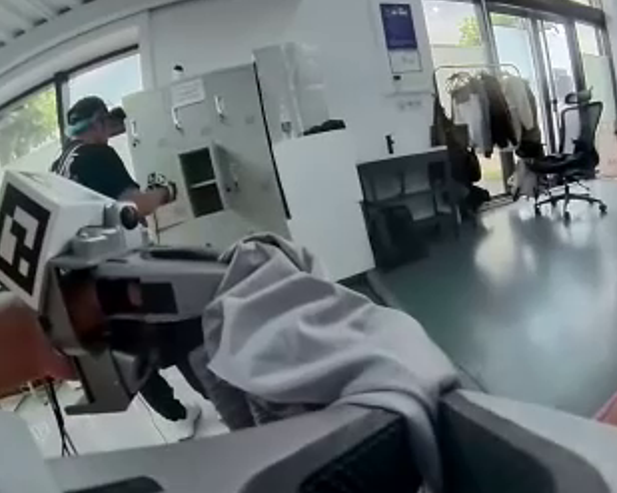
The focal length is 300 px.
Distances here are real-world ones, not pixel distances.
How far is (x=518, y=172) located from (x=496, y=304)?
2033 mm

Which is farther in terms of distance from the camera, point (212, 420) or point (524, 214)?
point (524, 214)

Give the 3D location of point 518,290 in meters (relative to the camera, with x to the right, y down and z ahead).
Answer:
(1.006, 0.233, 1.211)

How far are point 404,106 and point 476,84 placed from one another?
2.344ft

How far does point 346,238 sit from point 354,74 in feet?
4.610

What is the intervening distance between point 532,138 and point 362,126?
1.640 meters

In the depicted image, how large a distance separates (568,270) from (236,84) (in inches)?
92.28

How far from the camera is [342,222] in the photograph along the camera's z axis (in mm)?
2072

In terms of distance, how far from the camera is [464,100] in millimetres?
2339

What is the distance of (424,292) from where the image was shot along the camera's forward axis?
1.555 m

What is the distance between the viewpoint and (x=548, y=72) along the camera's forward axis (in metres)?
2.566

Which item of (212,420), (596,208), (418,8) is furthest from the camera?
(418,8)

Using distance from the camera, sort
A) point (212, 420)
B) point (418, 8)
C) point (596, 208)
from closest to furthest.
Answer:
point (212, 420) → point (596, 208) → point (418, 8)

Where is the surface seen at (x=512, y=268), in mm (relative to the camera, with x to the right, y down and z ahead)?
(1149, 139, 1439)

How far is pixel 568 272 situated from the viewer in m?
1.159

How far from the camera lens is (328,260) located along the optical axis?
6.968 ft

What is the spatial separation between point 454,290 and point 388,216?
2.381 feet

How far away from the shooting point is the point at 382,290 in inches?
70.04

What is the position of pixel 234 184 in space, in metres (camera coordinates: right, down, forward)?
(-0.492, -0.397, 2.055)

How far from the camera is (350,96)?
236.1 centimetres

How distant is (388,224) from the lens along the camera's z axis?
198.0cm

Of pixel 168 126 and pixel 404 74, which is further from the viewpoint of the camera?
pixel 404 74
